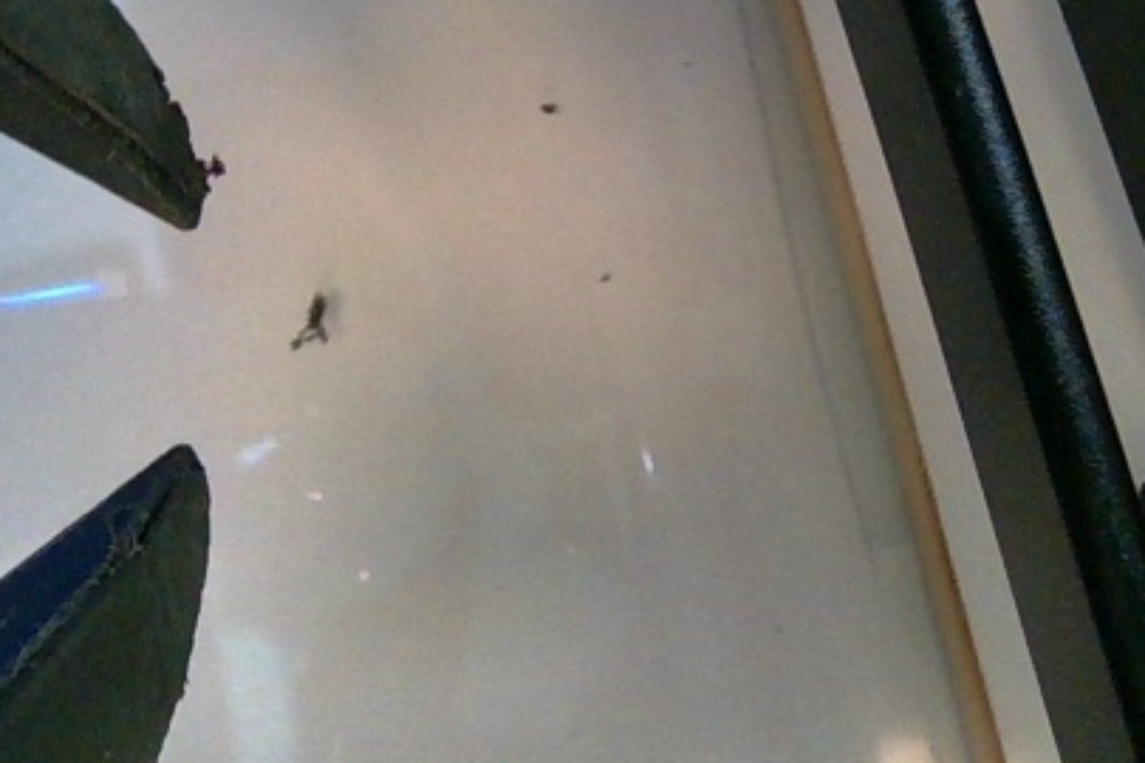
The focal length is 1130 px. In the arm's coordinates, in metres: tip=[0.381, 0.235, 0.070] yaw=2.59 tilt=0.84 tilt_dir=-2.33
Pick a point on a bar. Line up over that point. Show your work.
Bar: pixel (1002, 202)
Going straight down, the gripper lands at: (447, 541)
Error right in the picture ≈ 0.022 m
Error up in the picture ≈ 0.023 m
Picture right, in the arm's axes = (cos(yaw), sin(yaw)) = (cos(2.59), sin(2.59)) = (-0.852, 0.524)
Picture up, in the arm's axes = (-sin(yaw), cos(yaw)) = (-0.524, -0.852)
Move = error right * picture right + error up * picture up = 0.022 * (-0.852, 0.524) + 0.023 * (-0.524, -0.852) = (-0.031, -0.008) m
New position = tip + move = (0.381, 0.235) + (-0.031, -0.008) = (0.350, 0.227) m
Length of the move = sqrt((-0.031)^2 + (-0.008)^2) = 0.032 m
Lined up already (within 0.02 m)? 0.032 >= 0.02, so no
